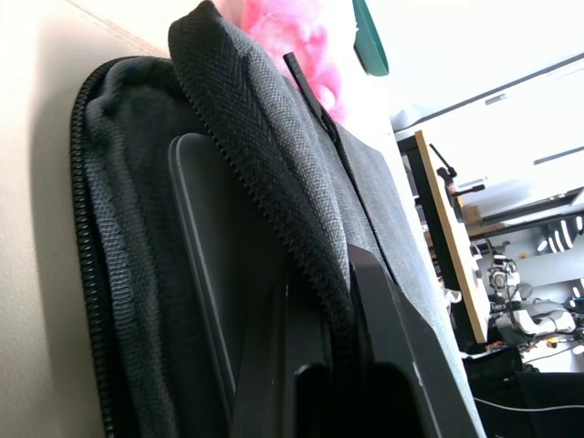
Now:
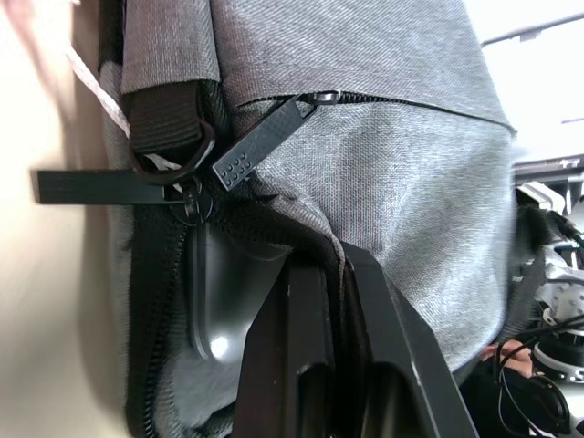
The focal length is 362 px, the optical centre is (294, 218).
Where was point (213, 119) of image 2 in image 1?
moved
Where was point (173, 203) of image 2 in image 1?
moved
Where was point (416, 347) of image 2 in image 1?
on the gripper
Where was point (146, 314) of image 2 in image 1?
moved
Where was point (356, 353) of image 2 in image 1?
on the gripper
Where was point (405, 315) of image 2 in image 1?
on the gripper
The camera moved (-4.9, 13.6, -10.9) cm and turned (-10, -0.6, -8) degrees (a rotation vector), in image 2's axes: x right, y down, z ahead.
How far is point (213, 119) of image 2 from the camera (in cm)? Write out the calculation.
Match in image 1: it moved, so can't triangulate
Estimated depth ~ 8.6 cm
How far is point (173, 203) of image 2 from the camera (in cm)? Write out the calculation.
Match in image 1: it moved, so can't triangulate
Estimated depth ~ 8.4 cm
